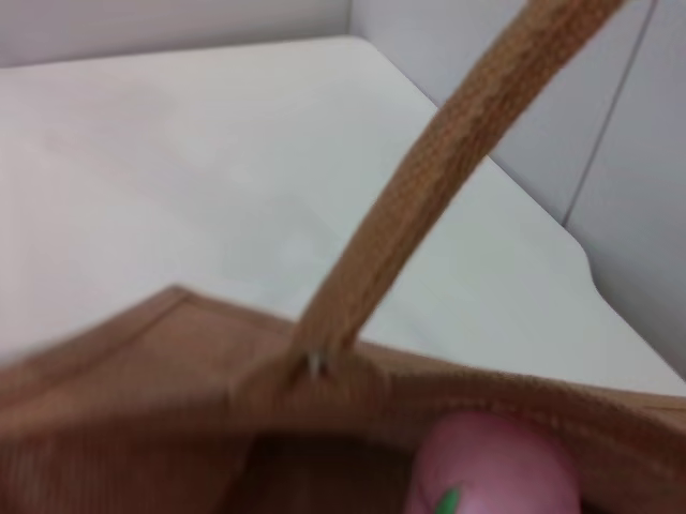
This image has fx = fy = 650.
For the spot at pixel (477, 336) and the spot at pixel (328, 38), which is farther from the camera?

The spot at pixel (328, 38)

Tell me the distance between the camera and the spot at pixel (342, 184). [centimeters]

Around 53.0 cm

Compute the depth of the spot at pixel (194, 136) in camera coordinates. [centimeters]

Around 56.5 cm

The spot at pixel (328, 38) from the spot at pixel (658, 103), distance (centimeters)?

Around 43.8 cm

At what distance from the camera does the spot at pixel (658, 103) appear (centimeters)?

Around 42.0 cm

What depth would a depth sensor at the camera report for the spot at pixel (241, 278) (centimeters)?

Around 43.4 cm

How long would a straight line from the spot at pixel (477, 336) to the spot at pixel (241, 278) be (centimeters)?

Around 15.9 cm

How far away from the viewer does the spot at pixel (660, 232) sit (centimeters)?

Around 44.0 cm

